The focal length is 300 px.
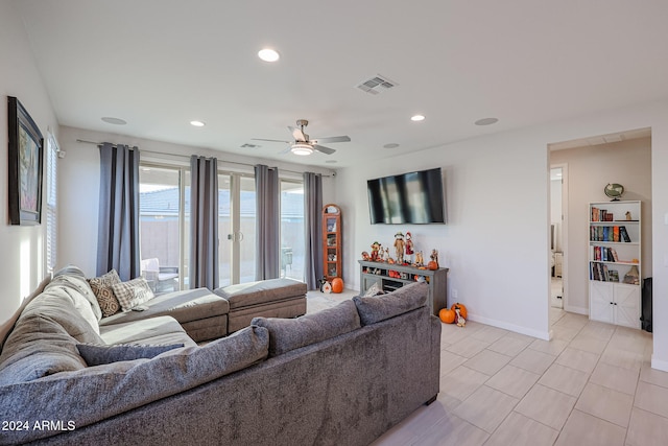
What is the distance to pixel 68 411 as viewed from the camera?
3.11ft

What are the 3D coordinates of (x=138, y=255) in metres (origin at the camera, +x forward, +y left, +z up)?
(4.08, 2.63, -0.43)

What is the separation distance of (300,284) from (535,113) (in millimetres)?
3480

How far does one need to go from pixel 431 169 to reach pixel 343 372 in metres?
3.56

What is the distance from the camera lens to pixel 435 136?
163 inches

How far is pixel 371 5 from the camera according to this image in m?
1.63

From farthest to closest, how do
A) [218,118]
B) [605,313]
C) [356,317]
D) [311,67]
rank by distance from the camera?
[605,313] → [218,118] → [311,67] → [356,317]

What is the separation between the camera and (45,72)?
2.38m

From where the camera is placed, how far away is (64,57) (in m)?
2.18

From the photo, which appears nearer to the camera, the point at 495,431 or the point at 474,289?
the point at 495,431

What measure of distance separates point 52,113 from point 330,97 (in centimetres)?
285

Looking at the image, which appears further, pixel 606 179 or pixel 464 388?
pixel 606 179

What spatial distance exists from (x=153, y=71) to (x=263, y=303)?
274 centimetres

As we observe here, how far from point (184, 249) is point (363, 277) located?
2974mm

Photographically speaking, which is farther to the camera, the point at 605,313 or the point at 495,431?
the point at 605,313

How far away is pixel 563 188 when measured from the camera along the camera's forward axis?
4.59 meters

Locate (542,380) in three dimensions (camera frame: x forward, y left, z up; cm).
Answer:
(266, -182, -138)

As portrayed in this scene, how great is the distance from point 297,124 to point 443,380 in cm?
302

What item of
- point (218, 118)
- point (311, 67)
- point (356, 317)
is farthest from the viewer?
point (218, 118)

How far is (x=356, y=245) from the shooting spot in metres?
6.17

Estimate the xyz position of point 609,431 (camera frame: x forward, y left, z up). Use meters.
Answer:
(2.02, -1.83, -1.39)

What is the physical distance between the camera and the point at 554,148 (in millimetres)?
4148

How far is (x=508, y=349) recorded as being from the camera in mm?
3326
